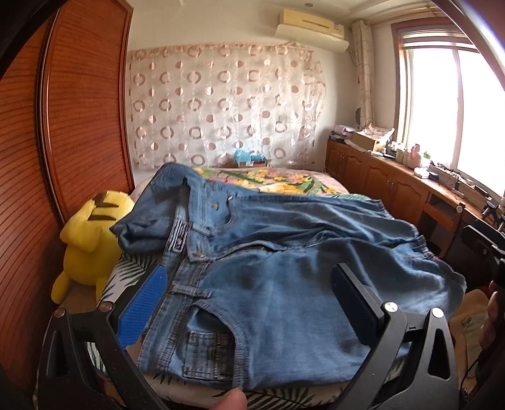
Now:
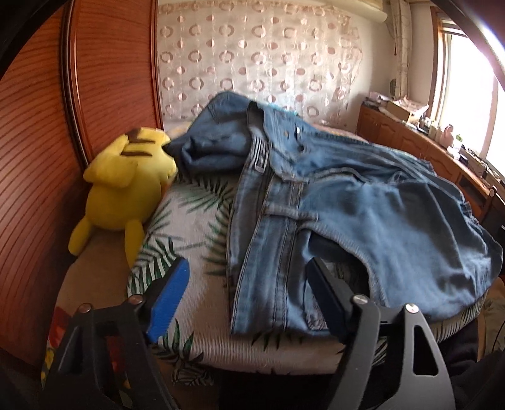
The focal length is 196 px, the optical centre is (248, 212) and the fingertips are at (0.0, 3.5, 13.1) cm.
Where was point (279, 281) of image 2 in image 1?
[170, 342]
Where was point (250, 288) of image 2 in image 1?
[151, 345]
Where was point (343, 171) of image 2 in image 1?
[252, 244]
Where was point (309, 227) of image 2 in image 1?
[198, 304]
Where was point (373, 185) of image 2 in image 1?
[285, 253]
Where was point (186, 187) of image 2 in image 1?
[127, 265]
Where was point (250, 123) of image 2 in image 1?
[179, 201]
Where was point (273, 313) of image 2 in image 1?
[160, 361]
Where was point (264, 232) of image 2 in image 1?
[167, 306]
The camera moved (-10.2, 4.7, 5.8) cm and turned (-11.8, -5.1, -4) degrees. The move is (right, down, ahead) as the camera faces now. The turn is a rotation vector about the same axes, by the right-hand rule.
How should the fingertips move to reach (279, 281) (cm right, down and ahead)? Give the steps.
Match in image 1: (170, 342)
Lens distortion: too large to triangulate
Estimated depth ~ 14.5 cm
Right of the camera ~ 2.4 cm
Down from the camera ~ 5.4 cm
From the fingertips = (right, down, depth) - fingertips = (2.4, 5.4, 14.5) - (0.0, 3.5, 13.1) = (2.4, 1.9, 1.4) cm
Between the fingers? no
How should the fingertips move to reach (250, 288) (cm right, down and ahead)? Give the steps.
Match in image 1: (151, 345)
Lens distortion: too large to triangulate
Estimated depth ~ 14.0 cm
Right of the camera ~ 0.2 cm
Down from the camera ~ 5.8 cm
From the fingertips = (right, down, depth) - fingertips = (0.2, 5.8, 14.0) - (0.0, 3.5, 13.1) = (0.2, 2.3, 0.9) cm
Between the fingers? no
